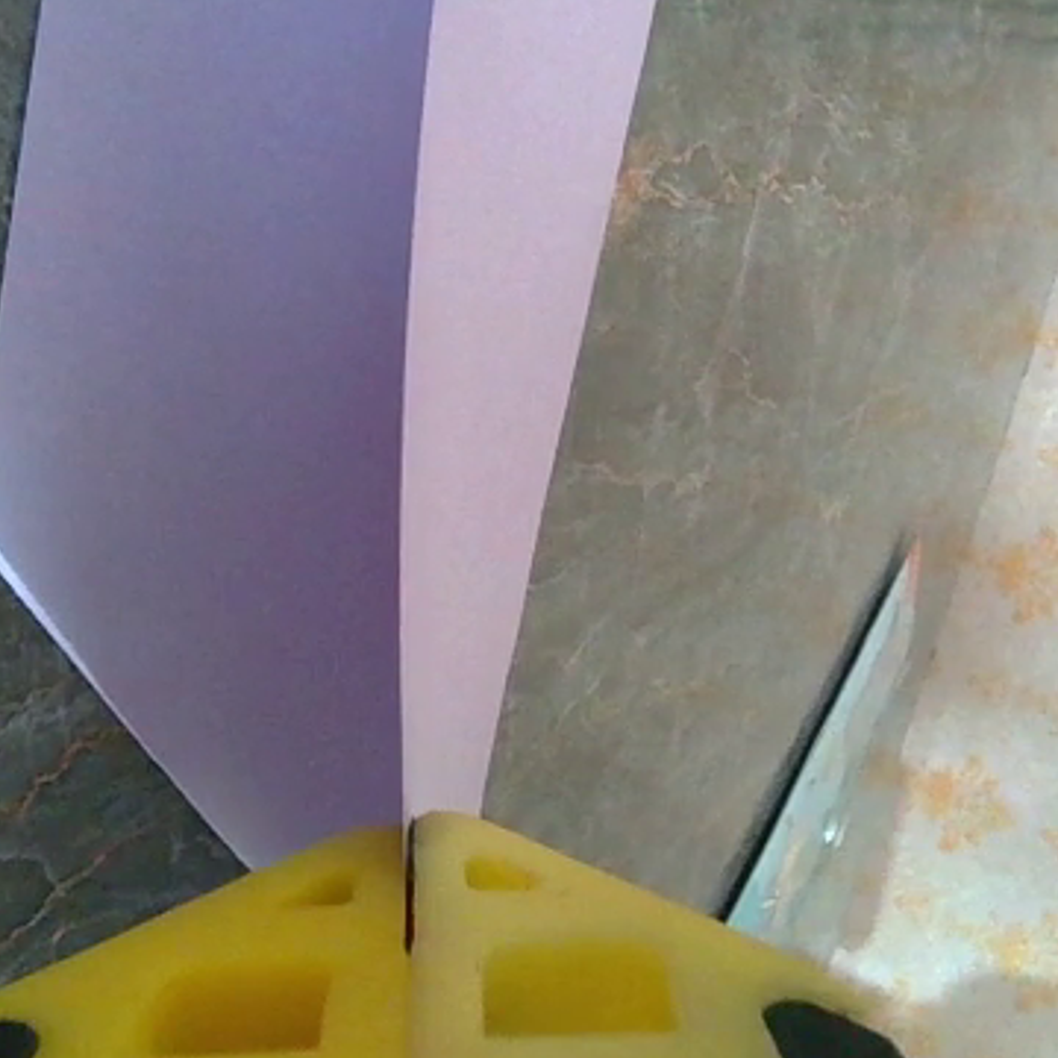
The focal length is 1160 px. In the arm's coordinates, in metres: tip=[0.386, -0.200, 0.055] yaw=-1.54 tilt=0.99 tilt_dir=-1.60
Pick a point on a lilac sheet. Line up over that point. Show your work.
Lilac sheet: at (230, 327)
Where the gripper would land: (103, 700)
Error right in the image ≈ 0.014 m
Error up in the image ≈ 0.036 m
Image right, in the arm's axes = (cos(yaw), sin(yaw)) = (cos(-1.54), sin(-1.54)) = (0.031, -1.000)
Image up, in the arm's axes = (-sin(yaw), cos(yaw)) = (1.000, 0.031)
Move = error right × image right + error up × image up = 0.014 × (0.031, -1.000) + 0.036 × (1.000, 0.031) = (0.036, -0.013) m
Goal = tip + move = (0.386, -0.200) + (0.036, -0.013) = (0.422, -0.213) m
Distance to move = √(0.036² + (-0.013)²) = 0.038 m
Already lined up (within 0.02 m)? 0.038 ≥ 0.02, so no
